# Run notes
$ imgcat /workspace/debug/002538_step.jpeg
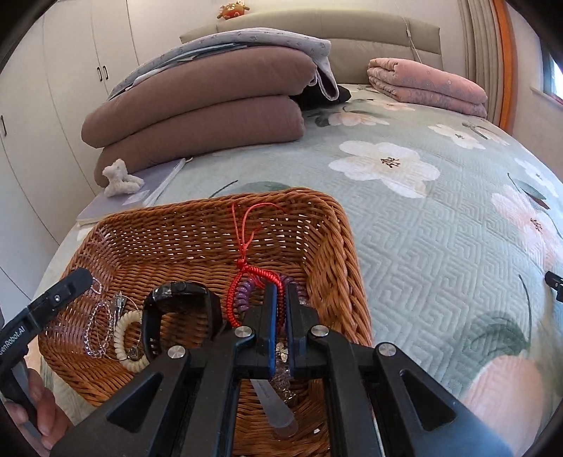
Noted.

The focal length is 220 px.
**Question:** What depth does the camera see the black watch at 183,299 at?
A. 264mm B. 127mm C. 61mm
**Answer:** B

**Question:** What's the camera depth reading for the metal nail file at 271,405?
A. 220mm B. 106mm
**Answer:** B

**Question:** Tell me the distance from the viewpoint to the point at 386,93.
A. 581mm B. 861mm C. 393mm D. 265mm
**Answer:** B

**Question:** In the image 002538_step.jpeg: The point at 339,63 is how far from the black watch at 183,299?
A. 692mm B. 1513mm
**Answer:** B

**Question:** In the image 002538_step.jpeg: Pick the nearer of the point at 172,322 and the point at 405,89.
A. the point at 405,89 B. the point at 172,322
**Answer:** B

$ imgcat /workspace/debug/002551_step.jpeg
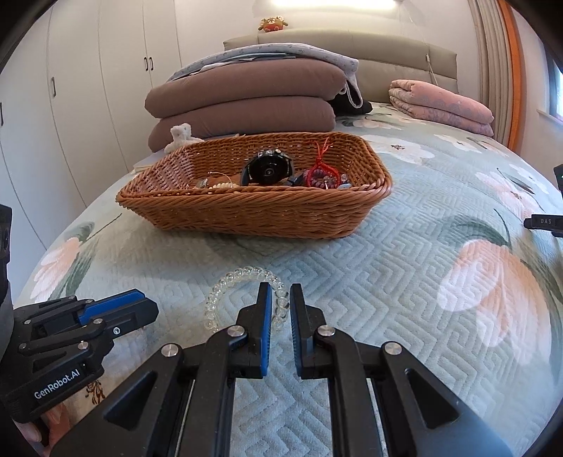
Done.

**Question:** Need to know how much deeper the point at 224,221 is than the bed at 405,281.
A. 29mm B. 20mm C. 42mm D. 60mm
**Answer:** C

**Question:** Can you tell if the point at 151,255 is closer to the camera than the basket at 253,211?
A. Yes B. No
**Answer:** B

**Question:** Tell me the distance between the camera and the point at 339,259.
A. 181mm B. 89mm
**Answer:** A

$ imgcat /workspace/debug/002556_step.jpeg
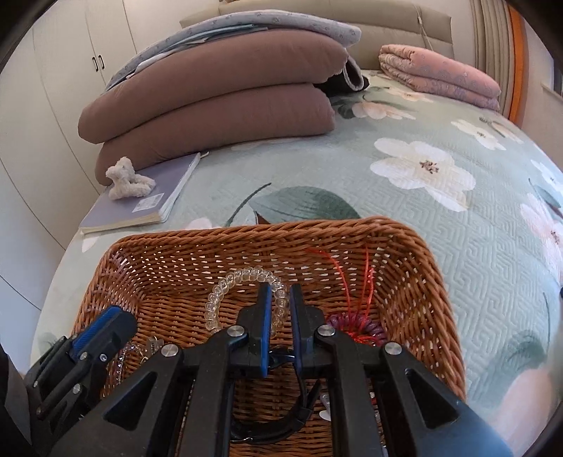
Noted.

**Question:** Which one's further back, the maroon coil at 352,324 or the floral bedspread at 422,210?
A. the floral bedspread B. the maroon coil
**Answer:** A

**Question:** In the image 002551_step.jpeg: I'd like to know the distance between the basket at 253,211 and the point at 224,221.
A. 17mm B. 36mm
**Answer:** B

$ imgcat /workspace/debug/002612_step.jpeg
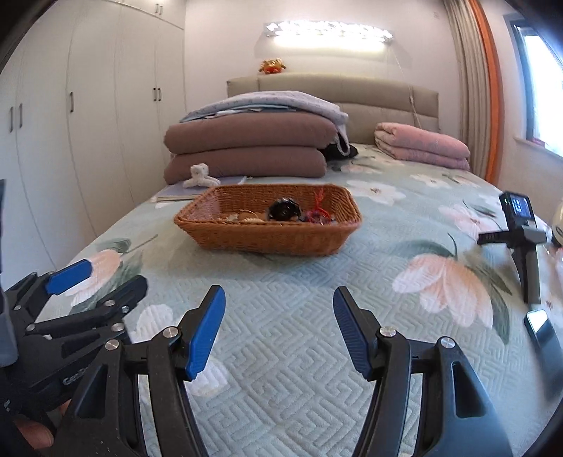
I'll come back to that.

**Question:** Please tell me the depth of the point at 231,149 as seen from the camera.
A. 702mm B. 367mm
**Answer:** A

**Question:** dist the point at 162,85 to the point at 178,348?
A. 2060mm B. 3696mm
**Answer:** A

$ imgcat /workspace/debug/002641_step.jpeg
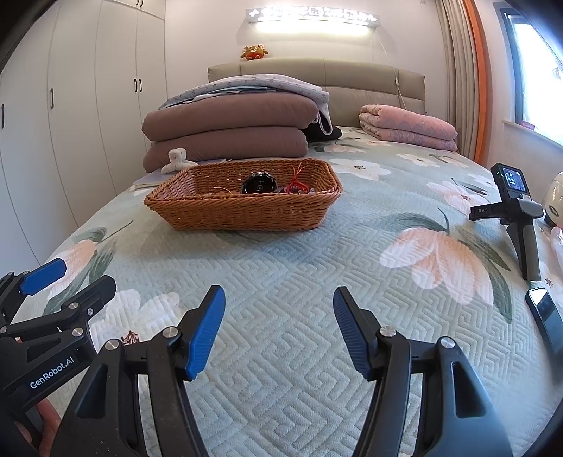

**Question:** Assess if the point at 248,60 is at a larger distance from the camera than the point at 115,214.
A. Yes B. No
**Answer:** A

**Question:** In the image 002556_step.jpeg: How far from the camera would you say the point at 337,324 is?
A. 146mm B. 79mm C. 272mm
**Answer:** A

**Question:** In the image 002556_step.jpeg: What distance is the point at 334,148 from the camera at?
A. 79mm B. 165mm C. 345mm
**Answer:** C

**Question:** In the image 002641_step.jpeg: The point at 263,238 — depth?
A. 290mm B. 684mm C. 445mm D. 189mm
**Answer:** A

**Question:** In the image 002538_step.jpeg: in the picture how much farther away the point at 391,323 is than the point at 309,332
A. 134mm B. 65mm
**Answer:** B

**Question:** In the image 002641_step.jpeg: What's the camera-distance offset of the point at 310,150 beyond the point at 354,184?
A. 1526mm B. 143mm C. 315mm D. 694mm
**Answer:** C

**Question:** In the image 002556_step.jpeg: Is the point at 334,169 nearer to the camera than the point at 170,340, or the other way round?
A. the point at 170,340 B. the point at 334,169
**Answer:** A

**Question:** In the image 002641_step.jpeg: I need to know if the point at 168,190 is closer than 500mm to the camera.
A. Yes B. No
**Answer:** A

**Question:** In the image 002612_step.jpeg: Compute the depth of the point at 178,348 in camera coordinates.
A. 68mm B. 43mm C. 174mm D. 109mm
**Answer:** A

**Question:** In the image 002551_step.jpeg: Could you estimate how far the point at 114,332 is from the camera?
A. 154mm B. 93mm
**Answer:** B

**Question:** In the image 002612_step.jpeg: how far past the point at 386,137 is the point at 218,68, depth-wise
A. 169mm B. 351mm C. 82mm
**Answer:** B

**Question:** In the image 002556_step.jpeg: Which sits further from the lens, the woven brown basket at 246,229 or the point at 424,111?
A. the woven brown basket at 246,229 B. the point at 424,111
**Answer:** B

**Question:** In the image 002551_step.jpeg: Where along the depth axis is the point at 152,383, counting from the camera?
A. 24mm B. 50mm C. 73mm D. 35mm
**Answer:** B

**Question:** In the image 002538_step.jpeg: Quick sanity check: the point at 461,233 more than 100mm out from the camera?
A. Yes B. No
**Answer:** A

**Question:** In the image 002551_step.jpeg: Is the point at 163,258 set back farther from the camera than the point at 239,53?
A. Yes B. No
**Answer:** B

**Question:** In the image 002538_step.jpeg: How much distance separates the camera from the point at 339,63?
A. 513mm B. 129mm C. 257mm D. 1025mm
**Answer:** D

